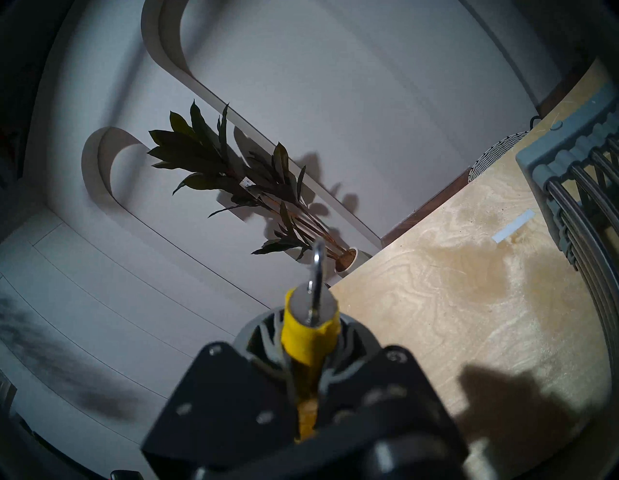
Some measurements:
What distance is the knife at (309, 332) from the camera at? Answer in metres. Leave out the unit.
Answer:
0.08
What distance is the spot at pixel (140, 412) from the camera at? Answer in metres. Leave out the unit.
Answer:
1.41
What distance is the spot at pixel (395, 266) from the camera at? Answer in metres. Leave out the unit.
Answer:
0.30
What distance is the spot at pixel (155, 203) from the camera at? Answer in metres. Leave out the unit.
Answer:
1.82
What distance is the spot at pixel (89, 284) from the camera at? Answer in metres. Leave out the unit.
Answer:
1.66
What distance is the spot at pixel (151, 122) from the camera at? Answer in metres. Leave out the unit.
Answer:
1.31
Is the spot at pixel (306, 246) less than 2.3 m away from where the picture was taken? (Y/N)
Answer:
Y
